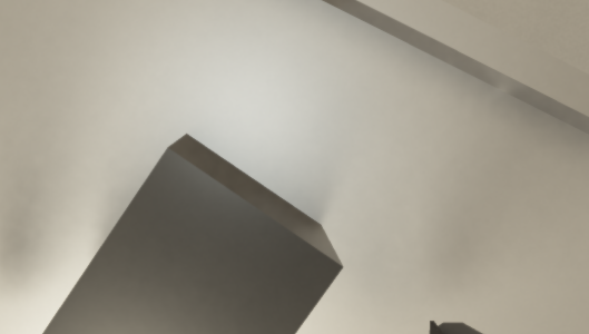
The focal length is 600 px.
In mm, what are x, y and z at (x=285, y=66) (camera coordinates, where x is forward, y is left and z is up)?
(141, 2, 24)

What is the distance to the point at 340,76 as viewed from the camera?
142 mm

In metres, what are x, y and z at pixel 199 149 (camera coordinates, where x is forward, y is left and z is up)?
(0.131, 0.021, 0.004)

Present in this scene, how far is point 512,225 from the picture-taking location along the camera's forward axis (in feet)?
0.492

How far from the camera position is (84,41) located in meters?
0.137

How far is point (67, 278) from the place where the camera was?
144mm

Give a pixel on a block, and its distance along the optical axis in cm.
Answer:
[196,284], 11.1 cm

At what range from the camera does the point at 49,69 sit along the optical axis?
0.449ft

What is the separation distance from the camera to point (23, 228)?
141 millimetres

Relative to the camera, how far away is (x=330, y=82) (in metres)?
0.142

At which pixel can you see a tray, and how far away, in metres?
[135, 28], 0.137 metres

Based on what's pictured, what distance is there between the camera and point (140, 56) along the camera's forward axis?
0.453ft
